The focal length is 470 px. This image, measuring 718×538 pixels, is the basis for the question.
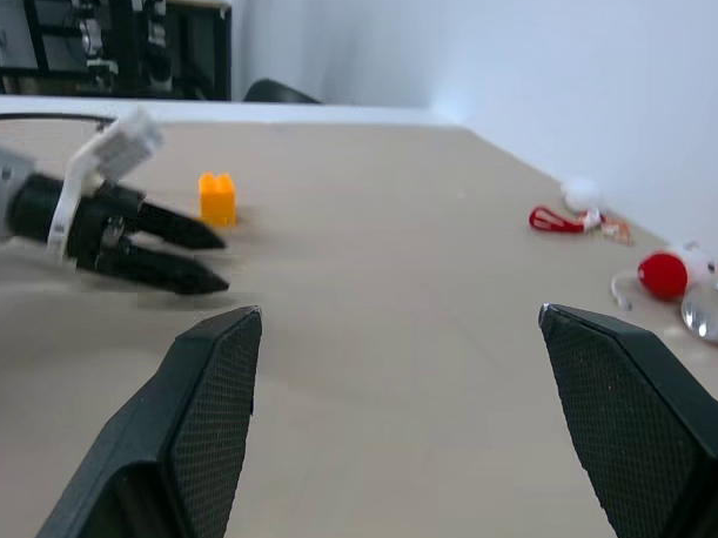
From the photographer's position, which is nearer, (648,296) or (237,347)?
(237,347)

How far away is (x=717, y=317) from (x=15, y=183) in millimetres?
541

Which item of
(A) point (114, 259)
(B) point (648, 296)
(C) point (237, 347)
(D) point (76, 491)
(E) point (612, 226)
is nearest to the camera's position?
(D) point (76, 491)

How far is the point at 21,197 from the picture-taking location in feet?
0.96

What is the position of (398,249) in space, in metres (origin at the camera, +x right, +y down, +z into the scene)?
(0.039, -0.019, 0.448)

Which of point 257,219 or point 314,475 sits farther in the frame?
point 257,219

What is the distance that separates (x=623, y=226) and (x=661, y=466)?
60.8 centimetres

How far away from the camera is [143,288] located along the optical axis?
338 millimetres

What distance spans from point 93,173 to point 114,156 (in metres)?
0.02

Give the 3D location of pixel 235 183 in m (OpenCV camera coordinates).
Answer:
(-0.134, -0.093, 0.508)

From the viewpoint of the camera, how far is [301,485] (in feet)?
0.76

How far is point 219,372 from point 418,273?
1.152 feet

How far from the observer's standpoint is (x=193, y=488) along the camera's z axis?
0.06 m

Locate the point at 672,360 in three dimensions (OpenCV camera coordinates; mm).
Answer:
(48, 14, 70)

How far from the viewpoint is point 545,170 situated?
2.383 feet

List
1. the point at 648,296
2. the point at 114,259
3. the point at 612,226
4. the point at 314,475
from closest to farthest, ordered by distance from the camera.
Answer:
1. the point at 314,475
2. the point at 114,259
3. the point at 648,296
4. the point at 612,226

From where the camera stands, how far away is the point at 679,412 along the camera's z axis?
0.06 metres

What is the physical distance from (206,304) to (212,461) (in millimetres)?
277

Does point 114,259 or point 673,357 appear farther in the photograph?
point 114,259

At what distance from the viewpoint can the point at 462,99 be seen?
873mm

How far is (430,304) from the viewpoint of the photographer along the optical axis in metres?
0.38

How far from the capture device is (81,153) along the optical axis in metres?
0.30

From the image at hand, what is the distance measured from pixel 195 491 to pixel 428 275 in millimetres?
365
